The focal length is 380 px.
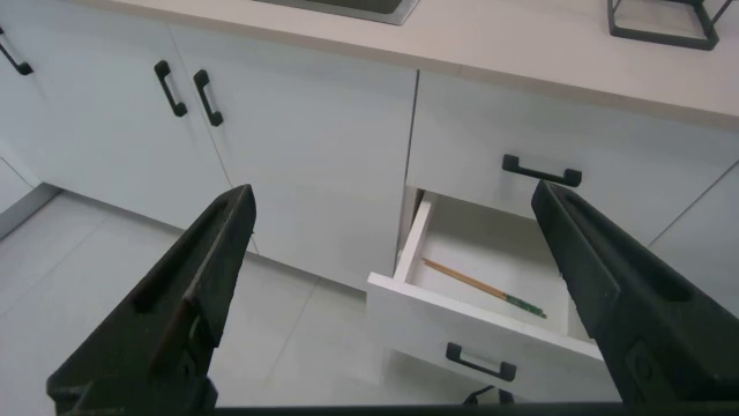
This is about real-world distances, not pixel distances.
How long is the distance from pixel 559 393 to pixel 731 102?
433 mm

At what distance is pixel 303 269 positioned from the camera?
1.080 meters

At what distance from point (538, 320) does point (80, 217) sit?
4.243ft

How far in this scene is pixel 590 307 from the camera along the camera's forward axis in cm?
9.9

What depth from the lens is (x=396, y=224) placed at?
0.713 metres

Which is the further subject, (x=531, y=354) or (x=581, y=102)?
(x=531, y=354)

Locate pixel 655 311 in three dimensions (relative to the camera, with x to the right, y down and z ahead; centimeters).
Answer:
(6.0, 2.1, 7.7)

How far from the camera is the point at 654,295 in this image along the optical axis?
0.269 feet

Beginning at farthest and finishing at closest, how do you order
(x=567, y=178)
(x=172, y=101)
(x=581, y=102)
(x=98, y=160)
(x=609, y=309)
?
(x=98, y=160)
(x=172, y=101)
(x=567, y=178)
(x=581, y=102)
(x=609, y=309)

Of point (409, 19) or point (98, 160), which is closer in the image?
point (409, 19)

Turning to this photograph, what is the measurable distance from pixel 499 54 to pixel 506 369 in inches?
16.86

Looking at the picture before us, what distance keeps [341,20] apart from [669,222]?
52.0 centimetres

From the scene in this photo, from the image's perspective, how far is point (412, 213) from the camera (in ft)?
2.255

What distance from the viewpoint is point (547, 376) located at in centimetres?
53.7

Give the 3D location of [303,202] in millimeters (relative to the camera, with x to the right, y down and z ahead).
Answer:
(-123, -17, 758)

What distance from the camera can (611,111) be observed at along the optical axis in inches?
16.53

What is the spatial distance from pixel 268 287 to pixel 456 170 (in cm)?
68.3

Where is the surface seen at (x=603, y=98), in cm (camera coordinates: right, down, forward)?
(25.8, -12.2, 40.7)

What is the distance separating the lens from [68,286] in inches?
40.78

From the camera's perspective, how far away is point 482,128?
49.7 cm

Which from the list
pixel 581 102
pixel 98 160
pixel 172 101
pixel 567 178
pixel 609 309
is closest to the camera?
pixel 609 309

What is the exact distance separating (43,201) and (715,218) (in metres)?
1.606

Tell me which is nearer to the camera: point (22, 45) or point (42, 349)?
point (22, 45)
